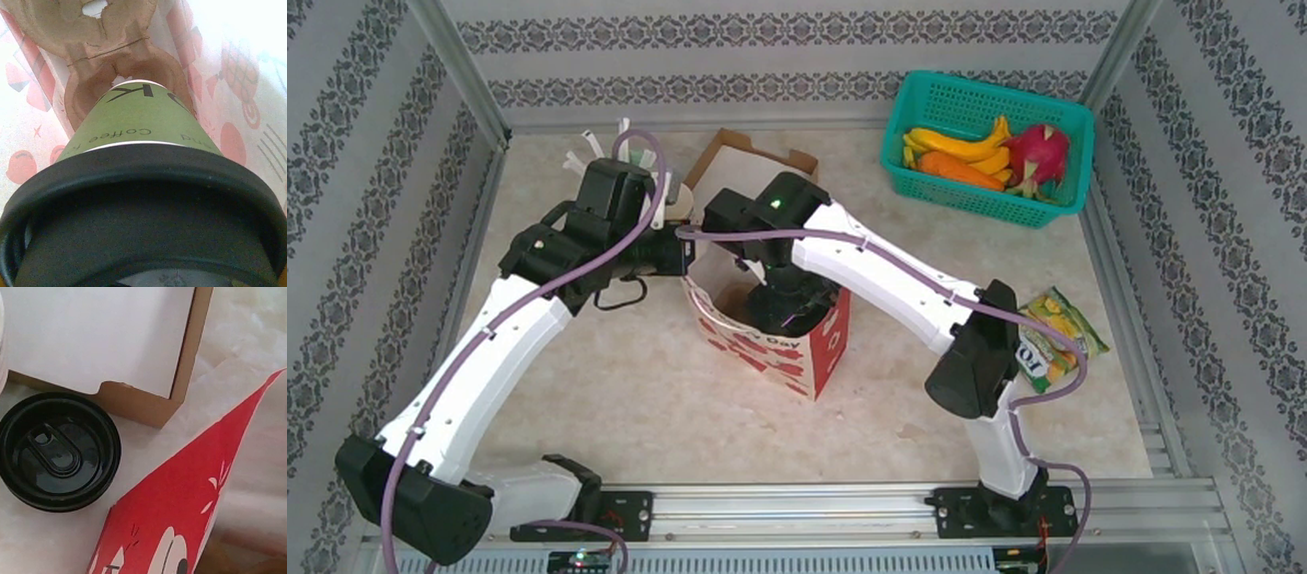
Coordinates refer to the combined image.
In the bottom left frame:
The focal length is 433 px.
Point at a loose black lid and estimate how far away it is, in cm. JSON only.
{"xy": [57, 450], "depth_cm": 32.6}
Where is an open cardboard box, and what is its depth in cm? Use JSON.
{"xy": [91, 308], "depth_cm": 37.0}
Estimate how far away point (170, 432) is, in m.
0.382
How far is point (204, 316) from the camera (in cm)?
35.7
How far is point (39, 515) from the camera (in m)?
0.331
